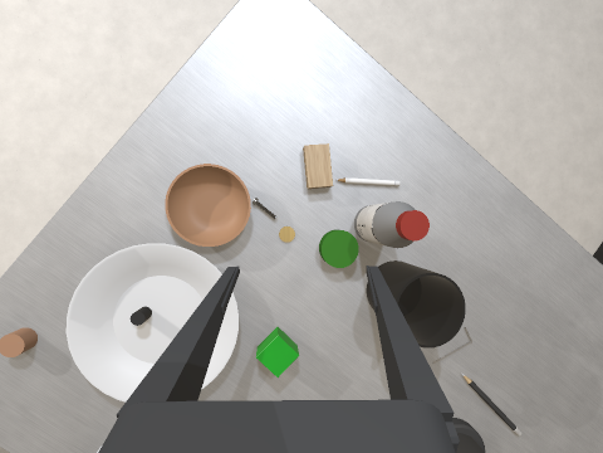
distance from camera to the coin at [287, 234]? 472 mm
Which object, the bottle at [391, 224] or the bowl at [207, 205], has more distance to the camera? the bowl
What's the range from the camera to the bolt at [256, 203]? 463 mm
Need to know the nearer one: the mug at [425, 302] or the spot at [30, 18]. the mug at [425, 302]
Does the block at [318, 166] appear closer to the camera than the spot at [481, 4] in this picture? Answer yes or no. yes
